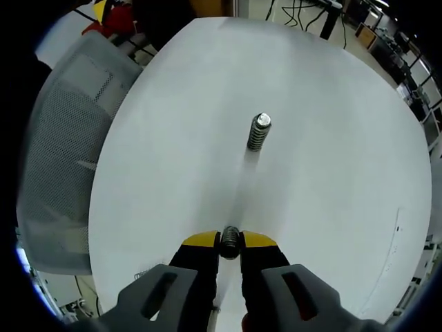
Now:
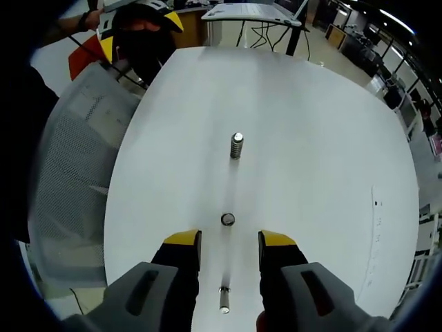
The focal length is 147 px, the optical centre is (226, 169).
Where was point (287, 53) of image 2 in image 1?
[322, 36]
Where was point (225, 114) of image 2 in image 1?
[246, 89]
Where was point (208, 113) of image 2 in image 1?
[224, 86]
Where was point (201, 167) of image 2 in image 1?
[206, 156]
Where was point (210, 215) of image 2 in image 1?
[210, 222]
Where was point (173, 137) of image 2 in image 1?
[174, 113]
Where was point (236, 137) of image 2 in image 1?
[260, 121]
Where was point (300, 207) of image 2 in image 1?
[325, 226]
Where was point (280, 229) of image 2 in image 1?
[295, 251]
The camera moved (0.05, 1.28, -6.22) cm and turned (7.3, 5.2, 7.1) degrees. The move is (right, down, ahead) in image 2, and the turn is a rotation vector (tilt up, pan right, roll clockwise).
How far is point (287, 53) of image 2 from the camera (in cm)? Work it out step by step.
Same point in image 1: (322, 36)
Lens distortion: too large to triangulate
Depth ≈ 44.2 cm
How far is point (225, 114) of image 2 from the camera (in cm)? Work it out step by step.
Same point in image 1: (246, 89)
Lens distortion: too large to triangulate
Depth ≈ 25.9 cm
